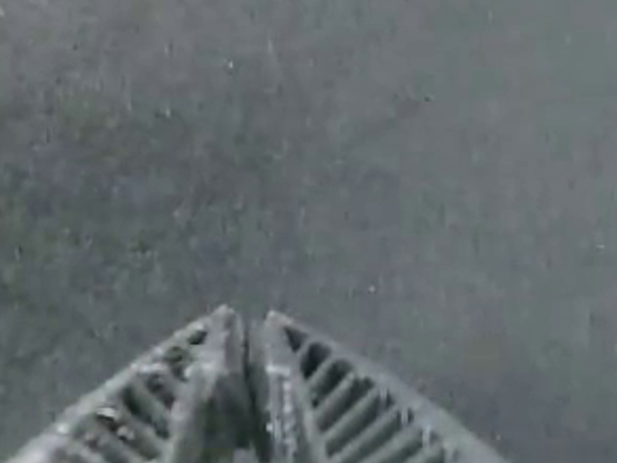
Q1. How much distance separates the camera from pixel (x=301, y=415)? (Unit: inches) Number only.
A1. 4

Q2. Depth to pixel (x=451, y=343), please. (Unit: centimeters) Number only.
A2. 22

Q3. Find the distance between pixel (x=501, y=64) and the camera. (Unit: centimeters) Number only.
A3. 25

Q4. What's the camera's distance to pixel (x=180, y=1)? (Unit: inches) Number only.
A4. 10

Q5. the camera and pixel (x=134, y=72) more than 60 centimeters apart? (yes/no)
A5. no

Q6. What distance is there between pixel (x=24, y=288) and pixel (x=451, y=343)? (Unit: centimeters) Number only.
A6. 10

